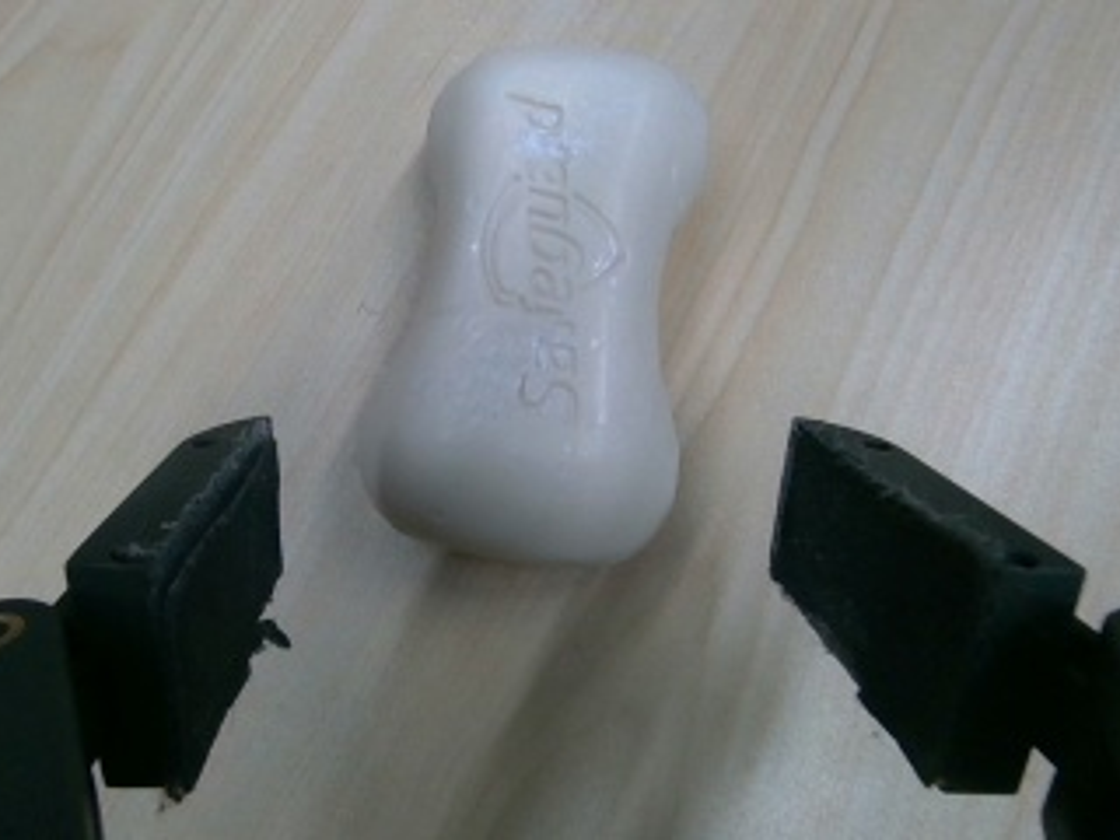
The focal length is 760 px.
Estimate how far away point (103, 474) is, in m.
0.152
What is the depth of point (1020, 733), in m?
0.068
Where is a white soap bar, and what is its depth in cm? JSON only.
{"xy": [516, 428], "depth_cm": 11.2}
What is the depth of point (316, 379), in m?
0.152
